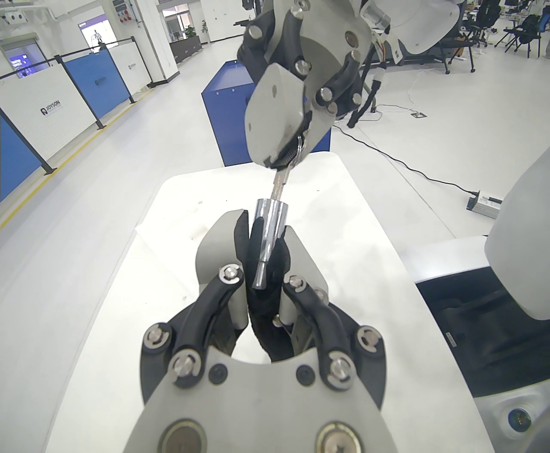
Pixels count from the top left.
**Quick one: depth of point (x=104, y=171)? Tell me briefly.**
In camera coordinates, point (x=104, y=171) has a depth of 2.298 meters.

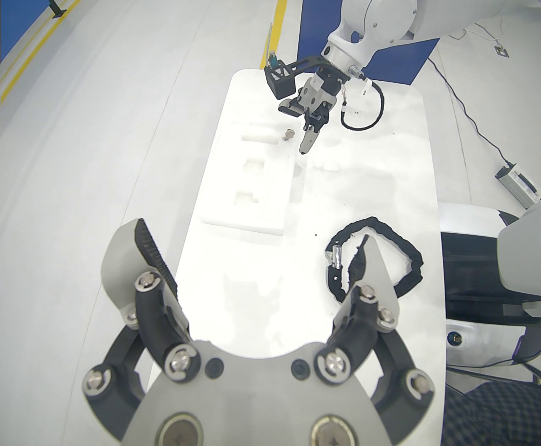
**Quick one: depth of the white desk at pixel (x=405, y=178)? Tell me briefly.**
In camera coordinates, the white desk at pixel (x=405, y=178) has a depth of 0.506 meters.

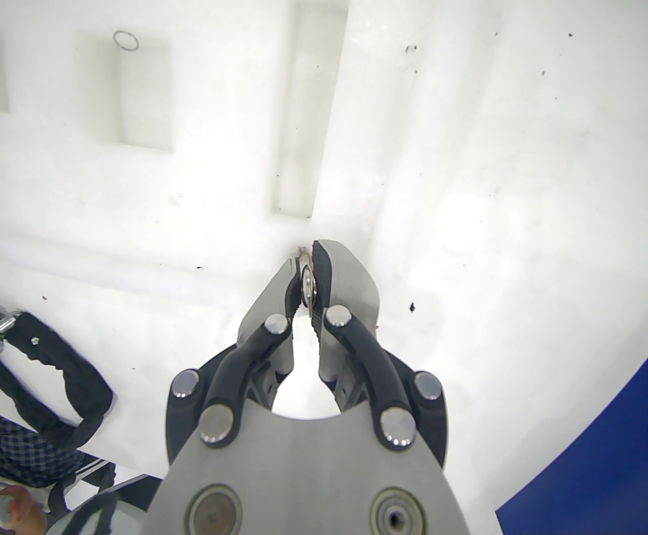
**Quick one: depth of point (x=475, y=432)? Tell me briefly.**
In camera coordinates, point (x=475, y=432) has a depth of 0.223 meters.

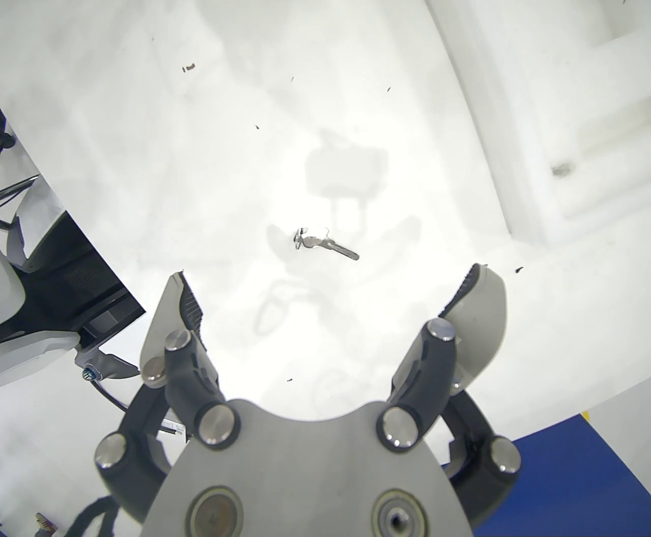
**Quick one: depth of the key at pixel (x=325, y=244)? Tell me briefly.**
In camera coordinates, the key at pixel (x=325, y=244) has a depth of 0.238 meters.

